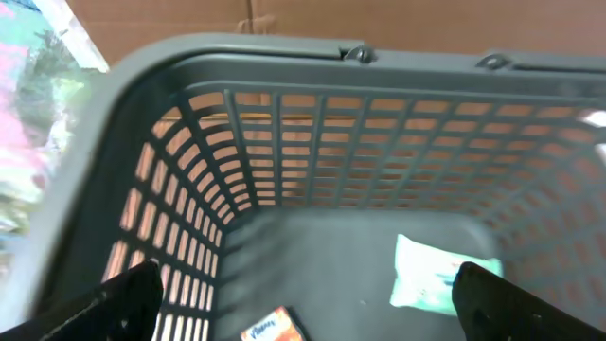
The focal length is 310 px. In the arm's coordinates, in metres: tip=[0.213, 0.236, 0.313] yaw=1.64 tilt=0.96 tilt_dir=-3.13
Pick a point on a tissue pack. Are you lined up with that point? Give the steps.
Tissue pack: pixel (436, 275)
Where the gripper would land if lowered vertically: (281, 322)
Gap right in the picture ≈ 0.182 m
Gap up in the picture ≈ 0.054 m
Picture right, in the arm's axes = (cos(yaw), sin(yaw)) = (cos(1.64), sin(1.64)) = (-0.069, 0.998)
Picture up, in the arm's axes = (-sin(yaw), cos(yaw)) = (-0.998, -0.069)
Move = gap right × picture right + gap up × picture up = 0.182 × (-0.069, 0.998) + 0.054 × (-0.998, -0.069) = (-0.066, 0.178) m
New position = tip + move = (0.213, 0.236) + (-0.066, 0.178) = (0.147, 0.414) m
Distance to move = √((-0.066)² + 0.178²) = 0.190 m
Lined up (within 0.02 m)? 0.190 ≥ 0.02, so no
